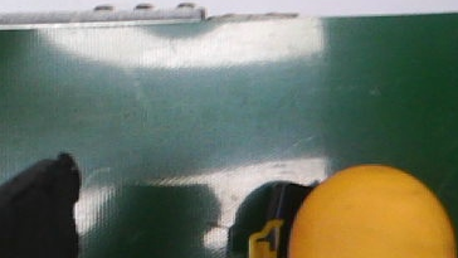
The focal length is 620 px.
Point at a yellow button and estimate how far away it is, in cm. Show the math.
Position in the image: (371, 241)
Edge pixels: (288, 256), (456, 256)
Span in the image = 456 - 288 = 168 px
Actual span ≈ 4.1 cm
Distance = focal length · actual span / span in the image = 620 · 4.1 / 168 = 15.1 cm
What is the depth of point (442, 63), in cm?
22.6
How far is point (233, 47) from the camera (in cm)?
21.4
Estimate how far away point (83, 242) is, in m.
0.19
